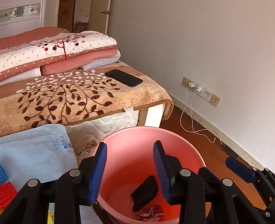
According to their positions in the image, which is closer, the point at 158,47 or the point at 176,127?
the point at 176,127

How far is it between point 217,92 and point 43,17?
2574mm

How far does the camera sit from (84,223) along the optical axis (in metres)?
0.160

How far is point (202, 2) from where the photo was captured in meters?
0.912

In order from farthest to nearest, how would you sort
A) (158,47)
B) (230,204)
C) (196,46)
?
1. (158,47)
2. (196,46)
3. (230,204)

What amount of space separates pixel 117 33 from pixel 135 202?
2306 millimetres

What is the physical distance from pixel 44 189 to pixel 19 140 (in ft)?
0.908

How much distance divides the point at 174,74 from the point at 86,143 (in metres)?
1.202

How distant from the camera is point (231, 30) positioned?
828mm

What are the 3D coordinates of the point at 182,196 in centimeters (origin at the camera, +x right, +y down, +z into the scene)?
(2.4, 4.4, 6.5)

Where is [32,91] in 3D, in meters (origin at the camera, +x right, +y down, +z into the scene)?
(-0.354, -0.068, 0.397)

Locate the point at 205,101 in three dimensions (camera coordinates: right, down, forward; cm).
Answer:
(61.0, -8.7, 120.2)

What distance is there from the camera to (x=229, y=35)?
0.859 meters

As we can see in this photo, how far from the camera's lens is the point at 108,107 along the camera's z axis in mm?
447

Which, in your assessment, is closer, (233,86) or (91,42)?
(91,42)

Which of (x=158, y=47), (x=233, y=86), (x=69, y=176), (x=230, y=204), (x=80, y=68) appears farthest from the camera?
(x=158, y=47)

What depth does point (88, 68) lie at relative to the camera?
61.2 centimetres

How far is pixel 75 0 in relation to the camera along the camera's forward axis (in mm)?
2348

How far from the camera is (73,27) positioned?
274.3 centimetres

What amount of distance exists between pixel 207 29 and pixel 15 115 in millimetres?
1365

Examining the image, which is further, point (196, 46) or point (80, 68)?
point (196, 46)

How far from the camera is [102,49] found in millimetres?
584

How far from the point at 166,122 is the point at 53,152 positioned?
3.444ft
